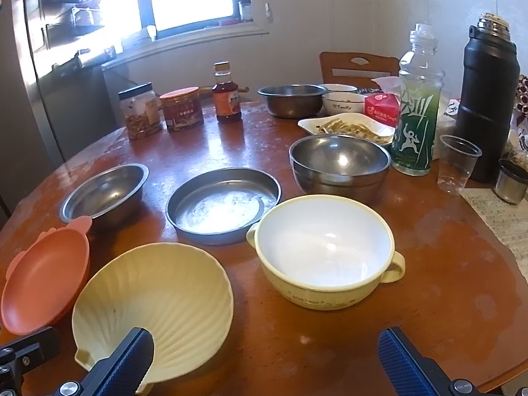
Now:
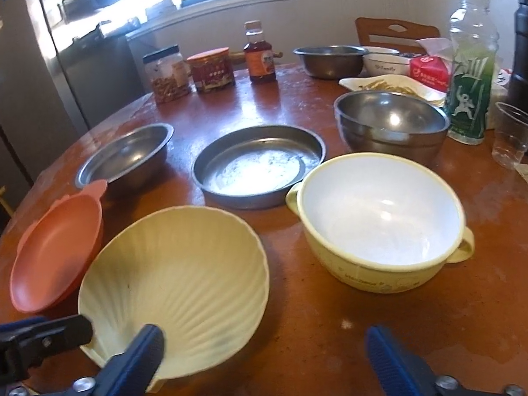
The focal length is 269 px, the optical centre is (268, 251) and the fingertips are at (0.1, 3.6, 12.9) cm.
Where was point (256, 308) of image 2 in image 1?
[222, 327]
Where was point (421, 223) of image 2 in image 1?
[361, 251]
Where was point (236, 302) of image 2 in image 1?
[206, 322]
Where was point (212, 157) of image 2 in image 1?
[183, 197]
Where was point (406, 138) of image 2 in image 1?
[349, 180]
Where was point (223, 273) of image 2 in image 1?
[194, 299]
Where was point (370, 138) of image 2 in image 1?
[319, 181]
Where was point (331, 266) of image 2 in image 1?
[282, 291]
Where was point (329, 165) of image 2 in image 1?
[282, 207]
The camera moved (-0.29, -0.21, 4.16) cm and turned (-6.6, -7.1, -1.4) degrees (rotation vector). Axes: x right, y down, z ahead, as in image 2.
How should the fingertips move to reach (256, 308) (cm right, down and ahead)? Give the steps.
Same point in image 1: (222, 327)
Lens distortion: too large to triangulate
Estimated depth ~ 15.1 cm
Right of the camera = (x - centre x) * depth / focal length = (256 - 268) * 15.1 / 269 = -0.7 cm
Down from the camera = (y - centre y) * depth / focal length = (308 - 251) * 15.1 / 269 = 3.2 cm
From the fingertips = (right, down, depth) - fingertips = (-0.7, 3.2, 15.1) - (0.1, 3.6, 12.9) = (-0.8, -0.4, 2.2) cm
Between the fingers? no
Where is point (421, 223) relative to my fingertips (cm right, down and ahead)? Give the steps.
Same point in image 1: (361, 251)
Lens distortion: too large to triangulate
Estimated depth ~ 17.9 cm
Right of the camera ~ 11.6 cm
Down from the camera ~ -2.1 cm
From the fingertips = (right, down, depth) - fingertips = (11.6, -2.1, 17.9) - (0.1, 3.6, 12.9) = (11.5, -5.7, 5.0) cm
Between the fingers? no
